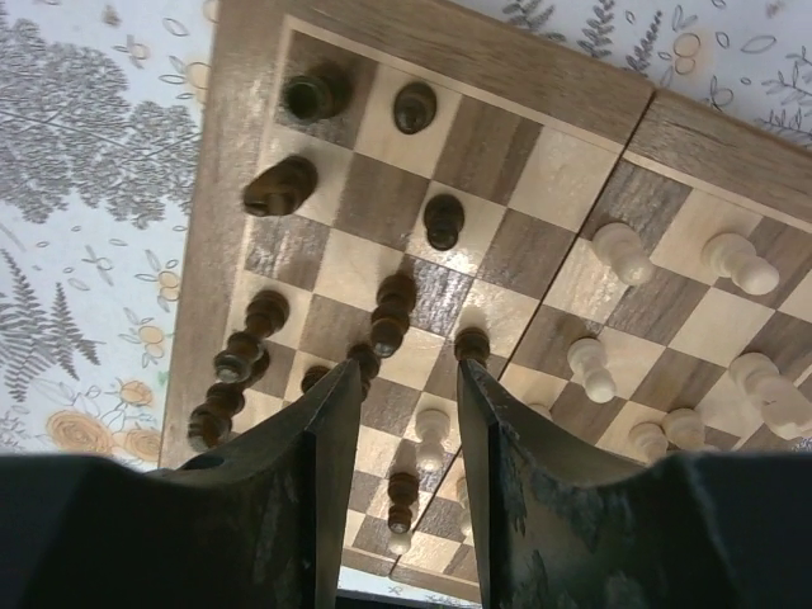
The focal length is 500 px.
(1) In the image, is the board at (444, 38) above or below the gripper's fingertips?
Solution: Above.
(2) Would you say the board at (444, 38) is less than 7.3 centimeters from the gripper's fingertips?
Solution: No.
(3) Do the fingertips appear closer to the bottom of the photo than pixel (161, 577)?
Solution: No.
